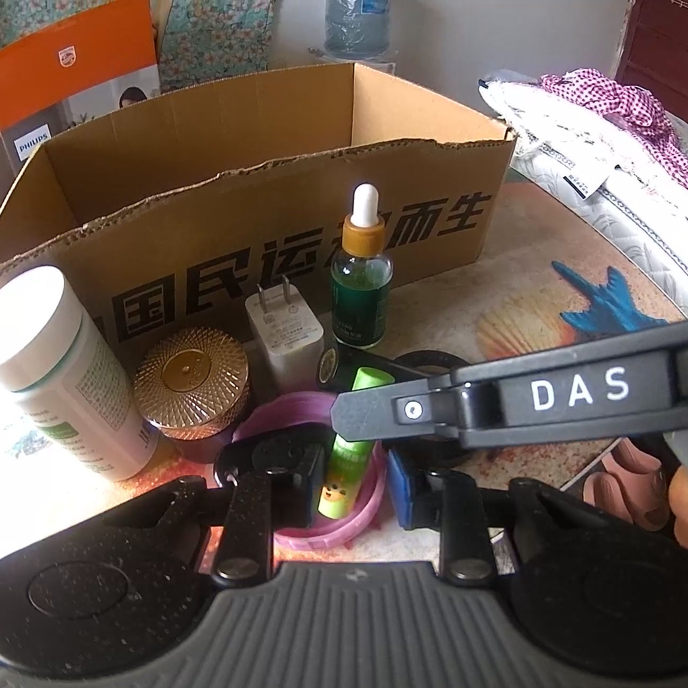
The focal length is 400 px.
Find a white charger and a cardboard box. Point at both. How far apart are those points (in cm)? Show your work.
White charger: pixel (286, 326), depth ~ 18.6 cm
Cardboard box: pixel (177, 201), depth ~ 14.5 cm
Gap across the image ~ 6.6 cm
Depth gap = 18.6 - 14.5 = 4.1 cm
Distance = sqrt(gap across the image**2 + depth gap**2) = sqrt(6.6**2 + 4.1**2) = 7.8 cm
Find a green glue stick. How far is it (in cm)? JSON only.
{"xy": [350, 457], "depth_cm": 13.3}
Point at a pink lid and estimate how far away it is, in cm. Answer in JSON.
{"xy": [300, 407], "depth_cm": 18.9}
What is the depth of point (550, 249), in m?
0.319
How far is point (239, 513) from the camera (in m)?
0.078
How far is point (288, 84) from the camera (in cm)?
30.5
